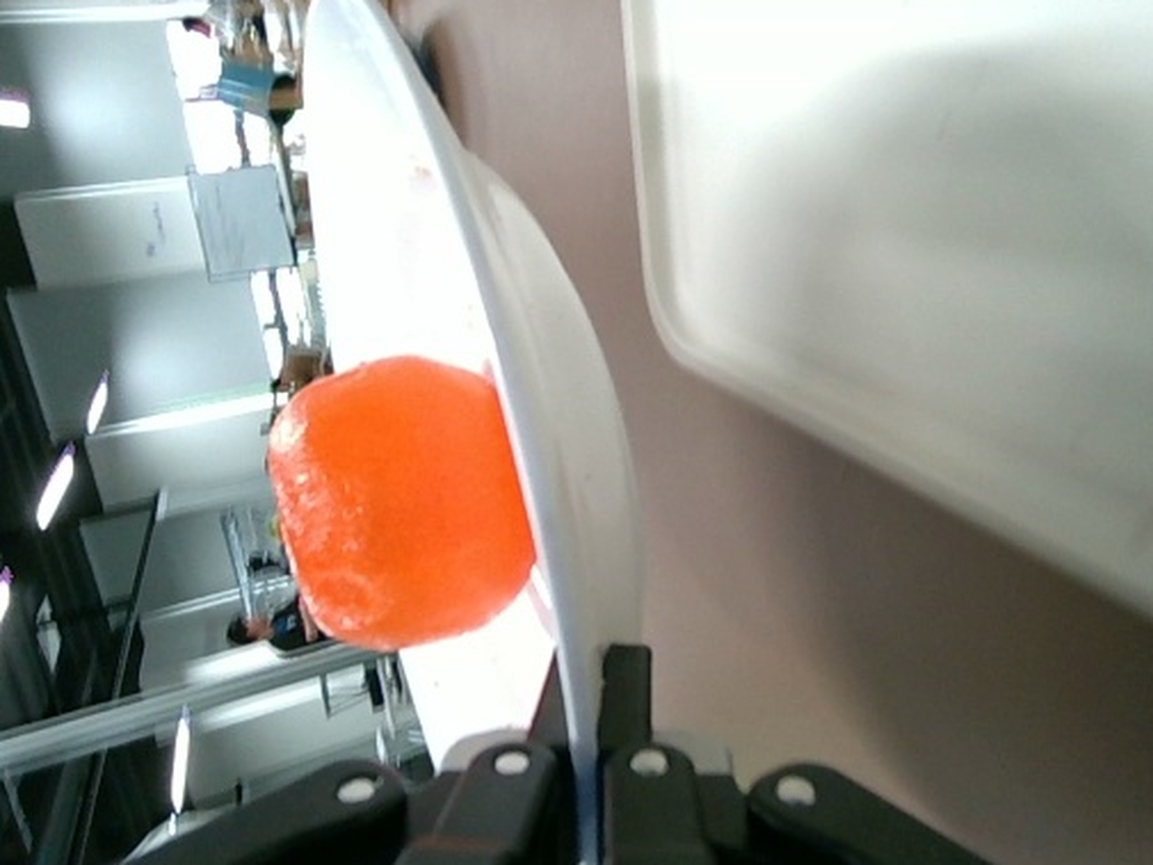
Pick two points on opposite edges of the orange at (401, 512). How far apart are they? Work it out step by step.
Real size ≈ 6.2 cm
Edge pixels: (365, 366), (433, 638)
Apparent size = √((433 − 365)² + (638 − 366)²) = 280 px
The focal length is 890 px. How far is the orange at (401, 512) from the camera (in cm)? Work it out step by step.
Distance from the camera = focal length × real size ÷ apparent size = 890 × 6.2 ÷ 280 = 19.7 cm
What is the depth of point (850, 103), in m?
0.241
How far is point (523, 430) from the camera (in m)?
0.129
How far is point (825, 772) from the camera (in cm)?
11.3
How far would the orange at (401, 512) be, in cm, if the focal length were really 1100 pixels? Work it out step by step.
Distance from the camera = focal length × real size ÷ apparent size = 1100 × 6.2 ÷ 280 = 24.4 cm
